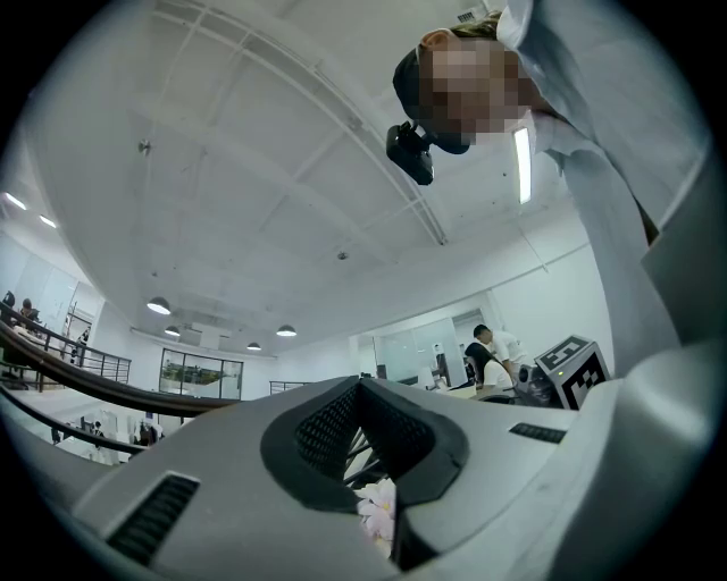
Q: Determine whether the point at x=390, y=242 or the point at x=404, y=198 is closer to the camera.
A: point at x=404, y=198
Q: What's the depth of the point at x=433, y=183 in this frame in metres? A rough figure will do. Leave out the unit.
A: 2.3
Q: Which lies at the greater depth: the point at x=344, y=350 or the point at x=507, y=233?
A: point at x=344, y=350
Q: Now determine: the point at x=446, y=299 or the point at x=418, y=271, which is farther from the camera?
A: point at x=418, y=271
